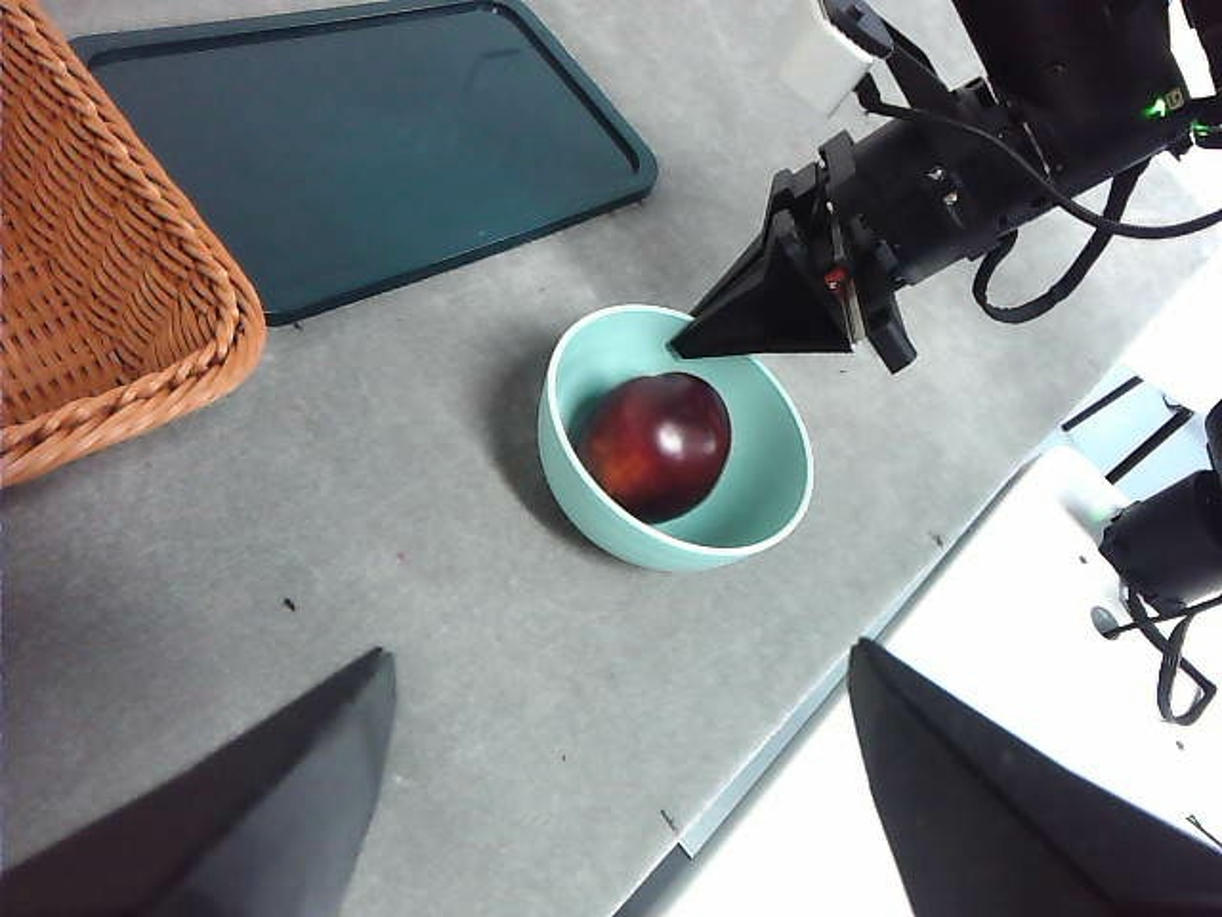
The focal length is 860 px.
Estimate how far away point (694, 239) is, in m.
0.50
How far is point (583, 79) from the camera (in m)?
0.52
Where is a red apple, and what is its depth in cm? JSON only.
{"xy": [655, 438], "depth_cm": 34.3}
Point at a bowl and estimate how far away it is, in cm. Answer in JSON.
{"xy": [757, 505], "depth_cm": 36.7}
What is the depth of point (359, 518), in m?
0.34
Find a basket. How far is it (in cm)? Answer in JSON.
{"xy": [128, 310], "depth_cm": 31.1}
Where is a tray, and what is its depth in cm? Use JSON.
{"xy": [371, 148], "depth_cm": 42.6}
